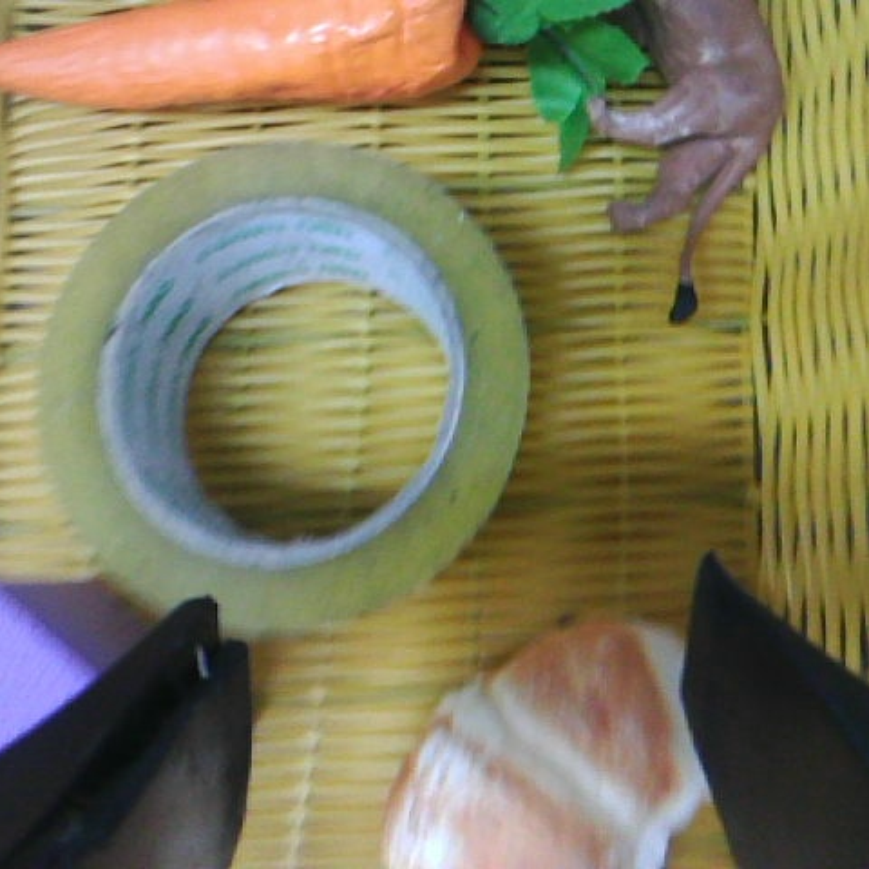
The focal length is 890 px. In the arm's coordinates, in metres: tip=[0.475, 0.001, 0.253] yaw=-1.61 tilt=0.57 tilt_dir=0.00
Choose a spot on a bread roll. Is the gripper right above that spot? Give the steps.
Bread roll: at (551, 750)
Going straight down, the gripper lands at: (475, 632)
Error right in the image ~ 0.016 m
Error up in the image ~ -0.023 m
Image right, in the arm's axes = (cos(yaw), sin(yaw)) = (cos(-1.61), sin(-1.61)) = (-0.039, -0.999)
Image up, in the arm's axes = (-sin(yaw), cos(yaw)) = (0.999, -0.039)
Move = error right * image right + error up * image up = 0.016 * (-0.039, -0.999) + (-0.023) * (0.999, -0.039) = (-0.024, -0.015) m
New position = tip + move = (0.475, 0.001) + (-0.024, -0.015) = (0.451, -0.014) m
Distance to move = sqrt((-0.024)**2 + (-0.015)**2) = 0.028 m
Lined up (within 0.02 m)? 0.028 >= 0.02, so no
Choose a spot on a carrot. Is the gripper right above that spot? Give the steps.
Carrot: at (223, 53)
Going straight down, the gripper lands at: (475, 632)
Error right in the image ~ -0.062 m
Error up in the image ~ 0.151 m
Image right, in the arm's axes = (cos(yaw), sin(yaw)) = (cos(-1.61), sin(-1.61)) = (-0.039, -0.999)
Image up, in the arm's axes = (-sin(yaw), cos(yaw)) = (0.999, -0.039)
Move = error right * image right + error up * image up = -0.062 * (-0.039, -0.999) + 0.151 * (0.999, -0.039) = (0.153, 0.056) m
New position = tip + move = (0.475, 0.001) + (0.153, 0.056) = (0.628, 0.057) m
Distance to move = sqrt(0.153**2 + 0.056**2) = 0.163 m
Lined up (within 0.02 m)? 0.163 >= 0.02, so no
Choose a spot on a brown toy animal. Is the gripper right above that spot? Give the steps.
Brown toy animal: at (703, 111)
Going straight down, the gripper lands at: (475, 632)
Error right in the image ~ 0.064 m
Error up in the image ~ 0.134 m
Image right, in the arm's axes = (cos(yaw), sin(yaw)) = (cos(-1.61), sin(-1.61)) = (-0.039, -0.999)
Image up, in the arm's axes = (-sin(yaw), cos(yaw)) = (0.999, -0.039)
Move = error right * image right + error up * image up = 0.064 * (-0.039, -0.999) + 0.134 * (0.999, -0.039) = (0.131, -0.069) m
New position = tip + move = (0.475, 0.001) + (0.131, -0.069) = (0.606, -0.068) m
Distance to move = sqrt(0.131**2 + (-0.069)**2) = 0.148 m
Lined up (within 0.02 m)? 0.148 >= 0.02, so no
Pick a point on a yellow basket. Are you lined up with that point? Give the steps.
Yellow basket: at (848, 361)
Going straight down, the gripper lands at: (475, 632)
Error right in the image ~ 0.093 m
Error up in the image ~ 0.064 m
Image right, in the arm's axes = (cos(yaw), sin(yaw)) = (cos(-1.61), sin(-1.61)) = (-0.039, -0.999)
Image up, in the arm's axes = (-sin(yaw), cos(yaw)) = (0.999, -0.039)
Move = error right * image right + error up * image up = 0.093 * (-0.039, -0.999) + 0.064 * (0.999, -0.039) = (0.060, -0.095) m
New position = tip + move = (0.475, 0.001) + (0.060, -0.095) = (0.535, -0.094) m
Distance to move = sqrt(0.060**2 + (-0.095)**2) = 0.112 m
Lined up (within 0.02 m)? 0.112 >= 0.02, so no
